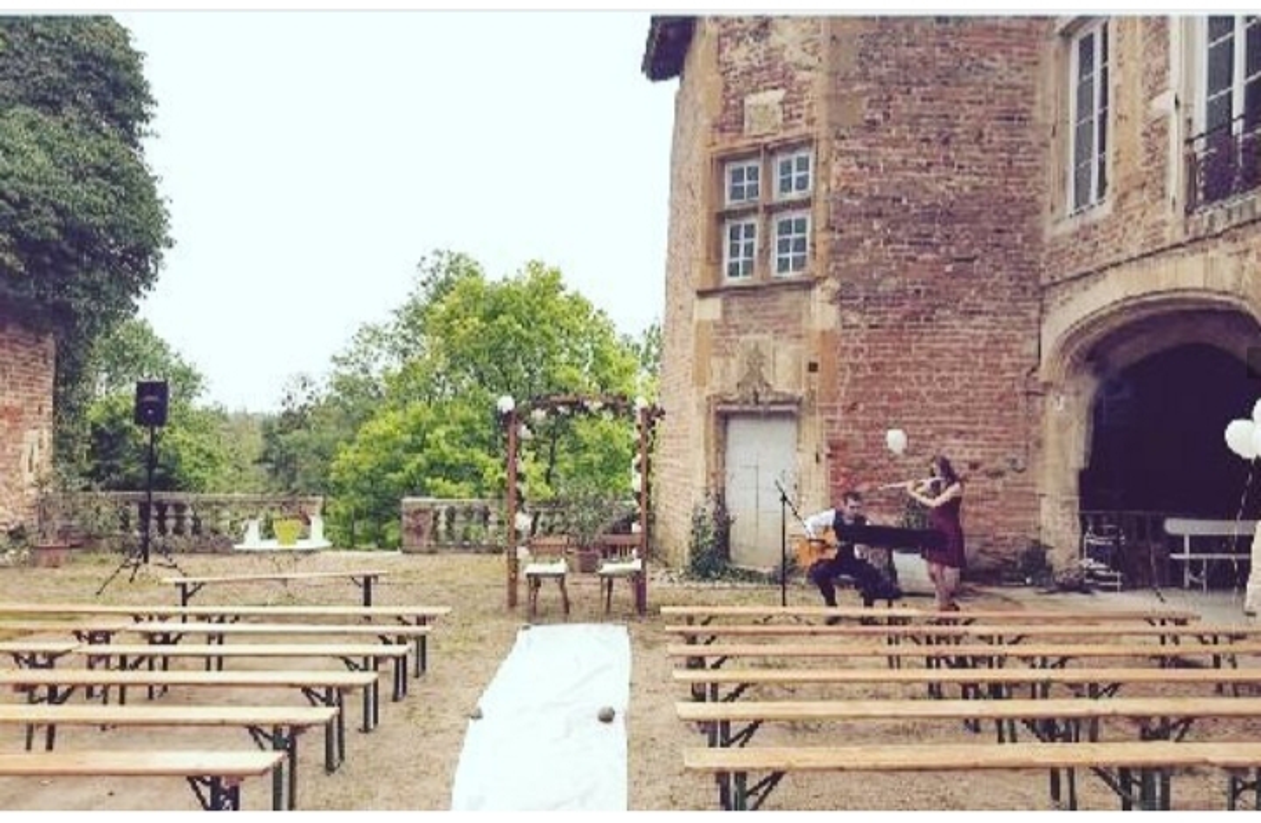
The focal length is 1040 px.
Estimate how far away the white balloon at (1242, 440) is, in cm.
781.2
